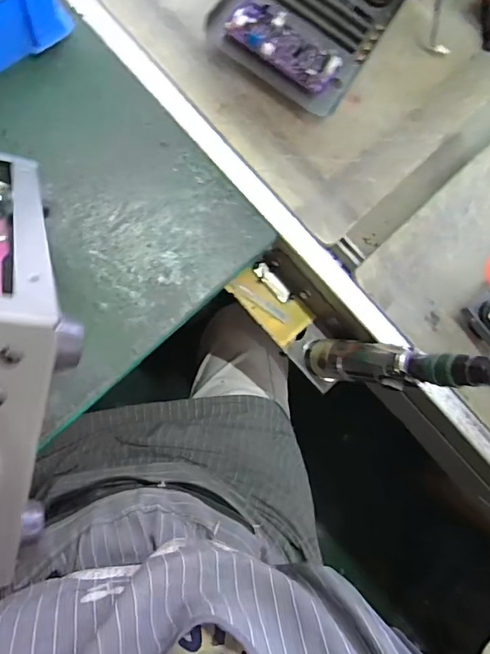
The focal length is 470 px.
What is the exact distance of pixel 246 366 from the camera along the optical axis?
25.98 inches

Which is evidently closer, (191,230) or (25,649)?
(25,649)

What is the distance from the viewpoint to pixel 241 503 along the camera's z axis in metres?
0.534

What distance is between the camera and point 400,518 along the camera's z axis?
115.5cm

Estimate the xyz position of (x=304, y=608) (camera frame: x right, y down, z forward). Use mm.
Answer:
(34, 167, 285)

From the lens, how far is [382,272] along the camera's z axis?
485 mm

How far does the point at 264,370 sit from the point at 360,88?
1.182ft

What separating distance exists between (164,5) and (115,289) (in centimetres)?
29.6

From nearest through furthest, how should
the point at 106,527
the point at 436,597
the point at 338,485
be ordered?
the point at 106,527 < the point at 436,597 < the point at 338,485

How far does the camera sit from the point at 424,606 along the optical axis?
3.806 feet

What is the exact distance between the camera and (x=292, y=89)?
47.0cm

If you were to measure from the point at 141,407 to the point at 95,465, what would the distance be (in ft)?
0.301

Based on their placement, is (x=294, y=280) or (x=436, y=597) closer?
(x=294, y=280)

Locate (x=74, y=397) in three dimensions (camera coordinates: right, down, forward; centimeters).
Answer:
(-14.9, 6.1, 40.2)

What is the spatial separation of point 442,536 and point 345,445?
0.287 meters

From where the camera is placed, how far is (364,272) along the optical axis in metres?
0.482

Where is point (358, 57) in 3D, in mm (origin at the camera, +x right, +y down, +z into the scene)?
(112, -272, 488)

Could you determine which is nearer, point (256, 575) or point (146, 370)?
point (256, 575)

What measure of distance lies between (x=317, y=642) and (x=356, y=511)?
3.537ft

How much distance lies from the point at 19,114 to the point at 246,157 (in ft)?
0.710

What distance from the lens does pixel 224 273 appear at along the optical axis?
0.444 meters

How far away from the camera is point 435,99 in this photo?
51.8cm

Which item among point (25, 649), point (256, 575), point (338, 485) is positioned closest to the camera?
point (25, 649)
